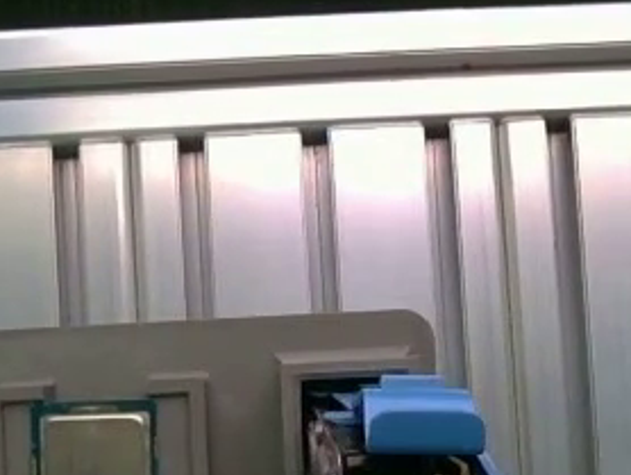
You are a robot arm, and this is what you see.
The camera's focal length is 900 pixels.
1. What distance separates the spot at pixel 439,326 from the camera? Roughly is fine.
11 inches
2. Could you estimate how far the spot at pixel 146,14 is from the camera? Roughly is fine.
45 inches
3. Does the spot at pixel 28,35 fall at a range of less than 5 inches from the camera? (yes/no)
no
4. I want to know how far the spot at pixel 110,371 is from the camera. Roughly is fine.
11 inches
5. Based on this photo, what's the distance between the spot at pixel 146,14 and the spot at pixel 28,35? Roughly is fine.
35 inches
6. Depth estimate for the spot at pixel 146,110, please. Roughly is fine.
12 inches
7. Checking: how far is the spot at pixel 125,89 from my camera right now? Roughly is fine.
12 inches
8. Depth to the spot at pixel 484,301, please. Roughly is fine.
11 inches
